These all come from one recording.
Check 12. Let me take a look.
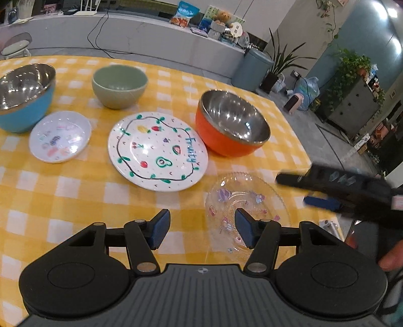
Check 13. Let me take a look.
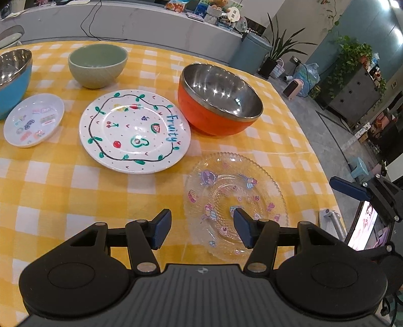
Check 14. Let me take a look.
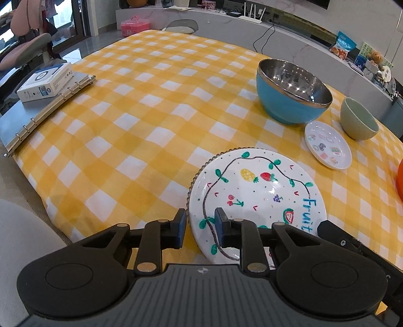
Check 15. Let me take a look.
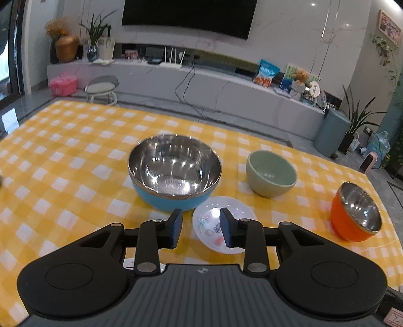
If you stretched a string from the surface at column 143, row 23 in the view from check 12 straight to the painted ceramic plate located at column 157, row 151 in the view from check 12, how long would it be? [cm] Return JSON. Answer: {"answer_cm": 140}
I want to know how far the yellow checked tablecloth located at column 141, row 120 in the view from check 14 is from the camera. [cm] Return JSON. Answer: {"answer_cm": 24}
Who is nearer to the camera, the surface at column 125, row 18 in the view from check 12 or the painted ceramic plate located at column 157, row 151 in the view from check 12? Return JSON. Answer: {"answer": "painted ceramic plate located at column 157, row 151 in the view from check 12"}
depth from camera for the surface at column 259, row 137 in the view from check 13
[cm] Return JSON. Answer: {"answer_cm": 34}
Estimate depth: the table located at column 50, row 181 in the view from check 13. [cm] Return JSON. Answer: {"answer_cm": 15}
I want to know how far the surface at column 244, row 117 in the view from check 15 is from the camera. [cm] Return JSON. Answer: {"answer_cm": 157}
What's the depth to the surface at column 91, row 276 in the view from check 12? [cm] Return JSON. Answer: {"answer_cm": 5}
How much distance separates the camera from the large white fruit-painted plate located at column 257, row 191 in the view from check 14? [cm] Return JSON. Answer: {"answer_cm": 18}
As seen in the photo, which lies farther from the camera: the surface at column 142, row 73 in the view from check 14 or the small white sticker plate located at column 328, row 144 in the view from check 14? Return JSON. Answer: {"answer": "surface at column 142, row 73 in the view from check 14"}
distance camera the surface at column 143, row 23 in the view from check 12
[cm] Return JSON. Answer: {"answer_cm": 108}
